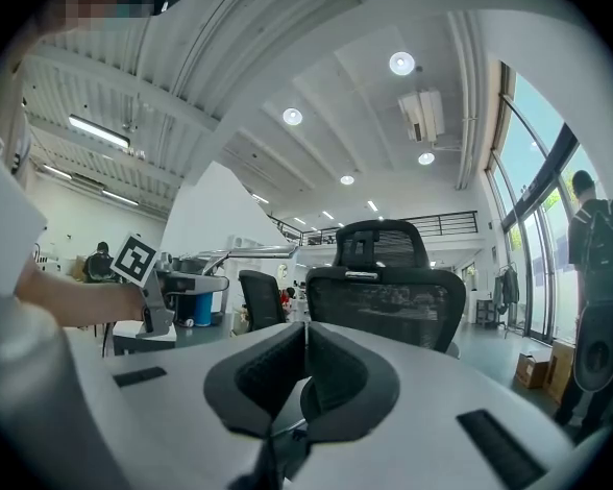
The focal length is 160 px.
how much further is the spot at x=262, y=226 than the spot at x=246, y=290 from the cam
3.60 m
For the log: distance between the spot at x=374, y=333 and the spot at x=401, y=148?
6.05 m
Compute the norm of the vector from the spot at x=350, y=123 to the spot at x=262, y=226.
4.27 m
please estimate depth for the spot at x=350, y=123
4.13 m
